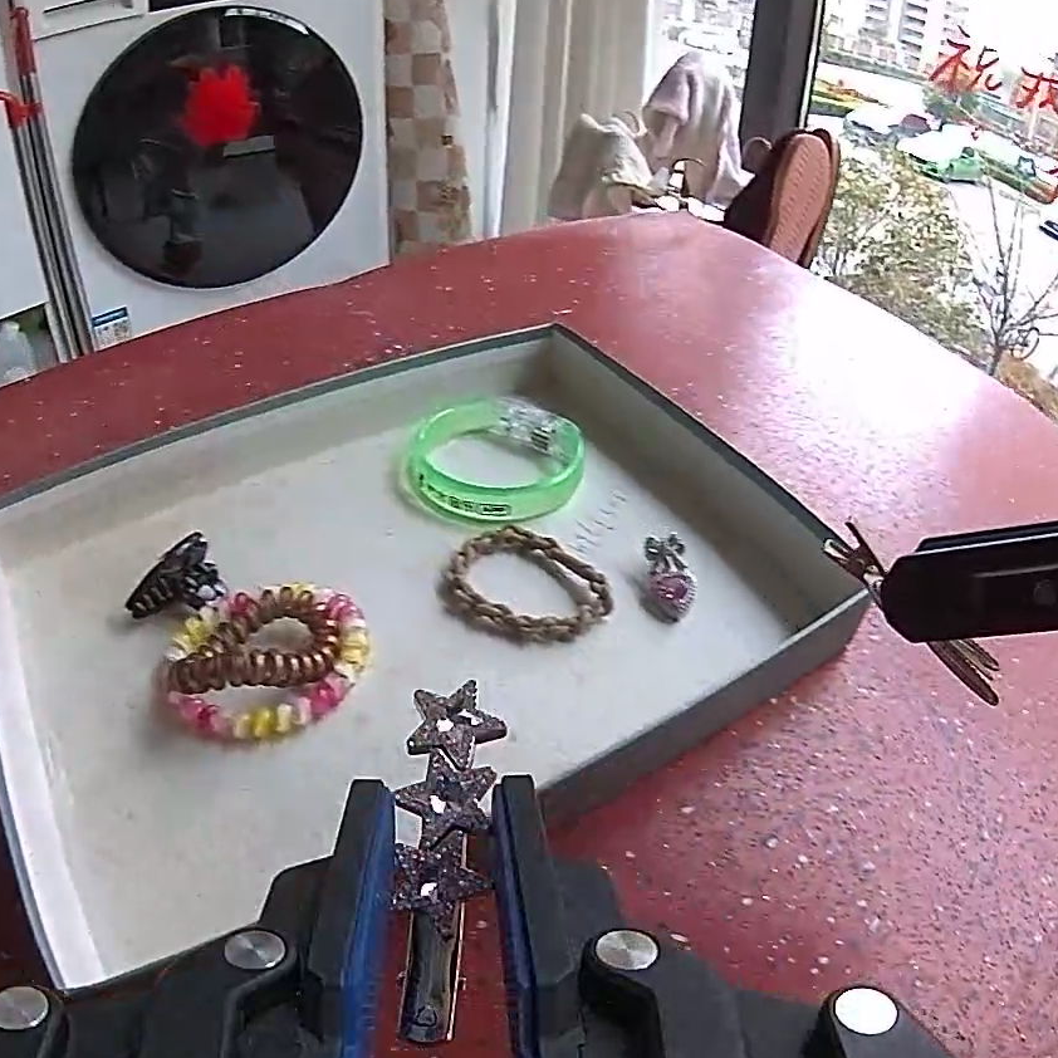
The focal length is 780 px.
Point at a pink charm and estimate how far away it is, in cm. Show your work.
Position in the image: (670, 583)
Edge pixels: (669, 535), (669, 622)
Apparent size = 622 - 535 = 87 px
Actual size ≈ 3.3 cm
Distance = focal length · actual size / apparent size = 780 · 3.3 / 87 = 29.6 cm
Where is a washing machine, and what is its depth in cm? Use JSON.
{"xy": [218, 147], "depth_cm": 105.3}
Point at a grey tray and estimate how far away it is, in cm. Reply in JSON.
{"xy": [4, 700], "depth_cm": 22.8}
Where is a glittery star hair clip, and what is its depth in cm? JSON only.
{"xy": [444, 750], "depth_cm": 13.7}
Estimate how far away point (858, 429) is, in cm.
38.2
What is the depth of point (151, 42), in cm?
87.4
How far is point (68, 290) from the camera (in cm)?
95.2
